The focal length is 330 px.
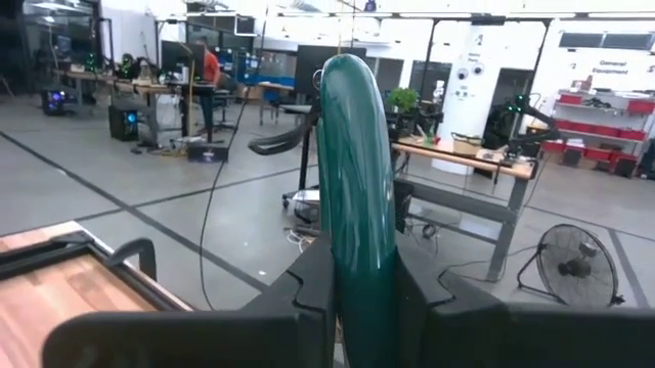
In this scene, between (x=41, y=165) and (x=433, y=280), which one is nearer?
(x=433, y=280)

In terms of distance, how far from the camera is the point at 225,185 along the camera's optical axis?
369.1 centimetres

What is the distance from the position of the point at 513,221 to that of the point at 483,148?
648 millimetres

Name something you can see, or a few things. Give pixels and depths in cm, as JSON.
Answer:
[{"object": "dark green handle", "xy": [353, 152], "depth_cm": 8.7}]

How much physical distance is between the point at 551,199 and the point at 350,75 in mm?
5285

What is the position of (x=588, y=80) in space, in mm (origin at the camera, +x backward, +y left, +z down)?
(-5311, -4294, -1724)

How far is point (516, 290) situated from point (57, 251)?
259.4 centimetres

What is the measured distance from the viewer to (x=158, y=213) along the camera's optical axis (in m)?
2.849

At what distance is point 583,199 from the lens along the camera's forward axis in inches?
180.41

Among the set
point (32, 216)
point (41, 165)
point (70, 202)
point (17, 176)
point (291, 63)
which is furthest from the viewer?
point (291, 63)

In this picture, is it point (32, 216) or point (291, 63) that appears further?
point (291, 63)

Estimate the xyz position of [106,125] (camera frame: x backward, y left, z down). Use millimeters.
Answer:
(-5703, 3789, -1063)

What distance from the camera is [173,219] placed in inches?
109.45

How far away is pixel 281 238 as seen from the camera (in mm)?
2689

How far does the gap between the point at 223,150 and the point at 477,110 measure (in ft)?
11.750

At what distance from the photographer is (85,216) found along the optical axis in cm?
265.7

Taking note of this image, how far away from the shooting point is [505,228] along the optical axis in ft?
7.638

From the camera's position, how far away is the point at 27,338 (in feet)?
1.586
